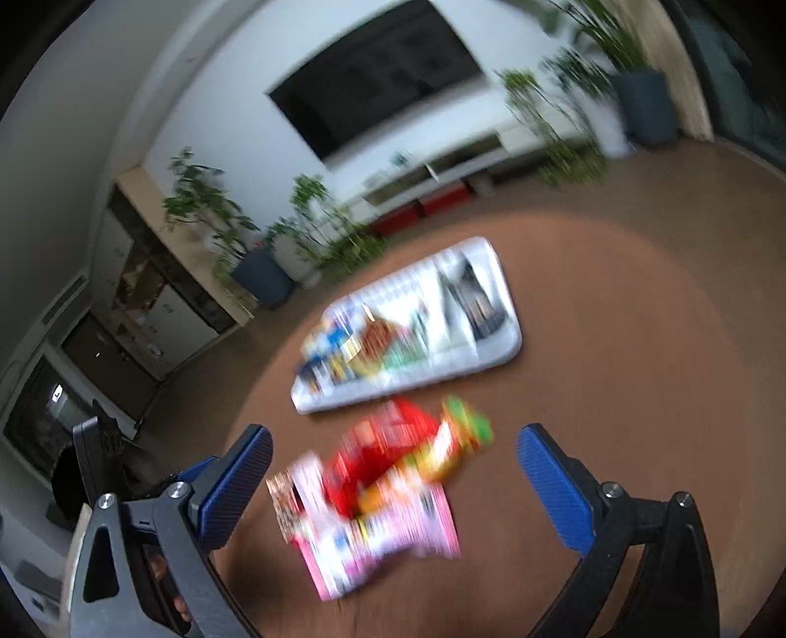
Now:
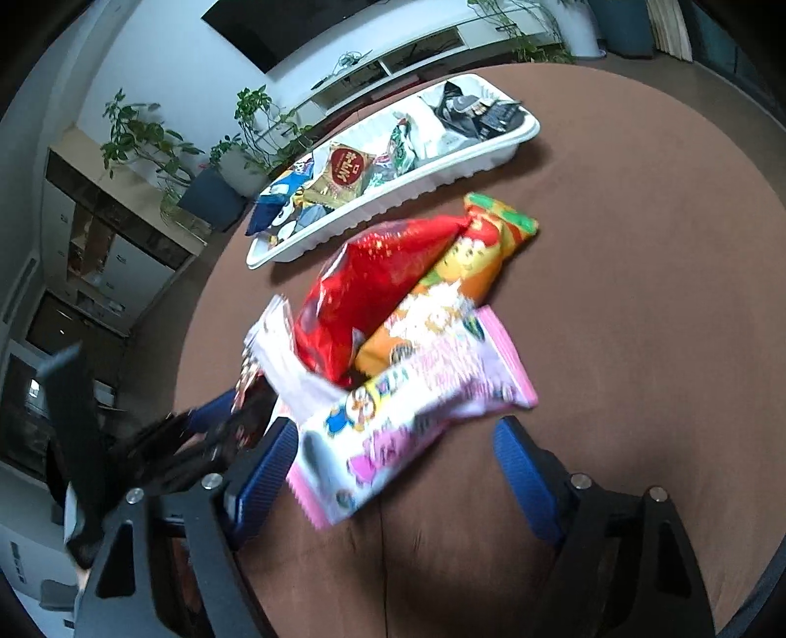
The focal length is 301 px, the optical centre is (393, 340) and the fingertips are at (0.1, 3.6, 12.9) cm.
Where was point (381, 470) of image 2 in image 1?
[361, 573]
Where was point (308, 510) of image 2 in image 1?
[317, 585]
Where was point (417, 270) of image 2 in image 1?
[403, 455]
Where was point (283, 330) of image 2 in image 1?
[315, 479]
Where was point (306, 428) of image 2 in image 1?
[321, 536]
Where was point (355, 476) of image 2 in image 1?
[347, 571]
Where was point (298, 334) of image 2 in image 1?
[325, 487]
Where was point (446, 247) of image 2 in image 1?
[423, 442]
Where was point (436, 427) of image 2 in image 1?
[396, 558]
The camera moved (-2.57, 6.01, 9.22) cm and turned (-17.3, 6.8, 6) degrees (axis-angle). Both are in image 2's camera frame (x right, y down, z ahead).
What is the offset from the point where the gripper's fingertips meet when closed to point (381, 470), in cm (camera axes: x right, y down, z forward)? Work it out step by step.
Same point in image 1: (361, 573)
Lens distortion: noticeable, but triangulation still works here
Without the rotation = (361, 573) rotated by (17.3, -6.8, -6) degrees = (349, 458)
Parallax in x = 349 - 381 = -32 px
Pixels from centre = 349 - 393 = -44 px
Depth = (focal length * move right - pixels from centre * move ahead) / parallax = (301 * (-2.57) - (-44) * 9.22) / (-32) = (-773.57 - (-405.68)) / (-32) = -367.89 / (-32) = 11.5 cm
Right of the camera: about -0.5 cm
Down from the camera: about 5.3 cm
From the fingertips = (right, down, depth) - fingertips = (-0.5, 5.3, 11.5) - (0.1, 3.6, 12.9) = (-0.6, 1.7, -1.4) cm
Between the fingers? maybe
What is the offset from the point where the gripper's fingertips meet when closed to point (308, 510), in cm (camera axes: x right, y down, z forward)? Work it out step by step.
Same point in image 1: (317, 585)
Lens distortion: too large to triangulate
Estimated depth: about 12.0 cm
Right of the camera: about -4.0 cm
Down from the camera: about 7.9 cm
From the fingertips = (right, down, depth) - fingertips = (-4.0, 7.9, 12.0) - (0.1, 3.6, 12.9) = (-4.1, 4.3, -0.9) cm
Between the fingers? no
